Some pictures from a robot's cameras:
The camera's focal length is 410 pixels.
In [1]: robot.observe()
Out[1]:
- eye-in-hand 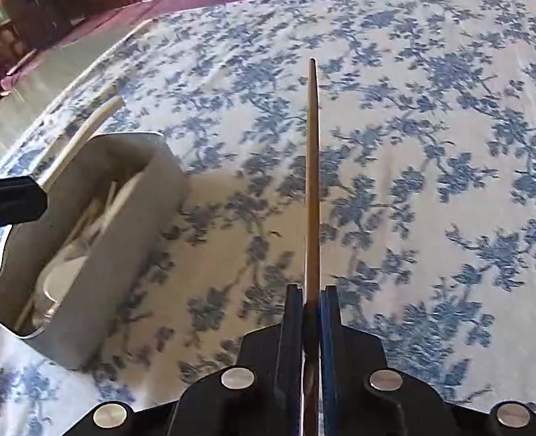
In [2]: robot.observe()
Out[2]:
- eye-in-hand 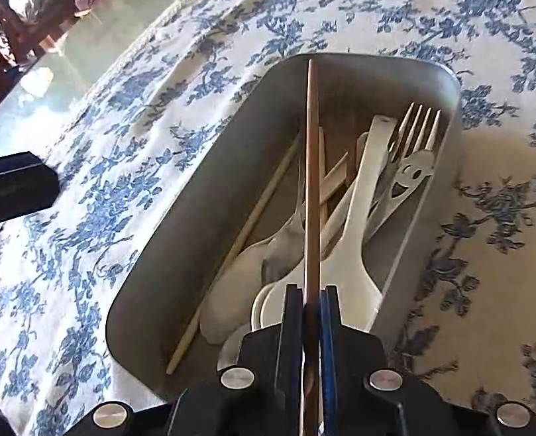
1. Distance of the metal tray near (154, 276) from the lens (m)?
Approx. 0.209 meters
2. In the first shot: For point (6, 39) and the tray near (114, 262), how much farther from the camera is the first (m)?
Approx. 1.214 meters
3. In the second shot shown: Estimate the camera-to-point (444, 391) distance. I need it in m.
Approx. 0.161 meters
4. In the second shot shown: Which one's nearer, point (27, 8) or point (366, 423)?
Point (366, 423)
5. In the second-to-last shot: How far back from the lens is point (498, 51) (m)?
Approx. 0.379 meters
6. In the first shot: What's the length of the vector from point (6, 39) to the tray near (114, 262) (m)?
Approx. 1.869 meters
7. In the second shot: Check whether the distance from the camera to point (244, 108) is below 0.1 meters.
No
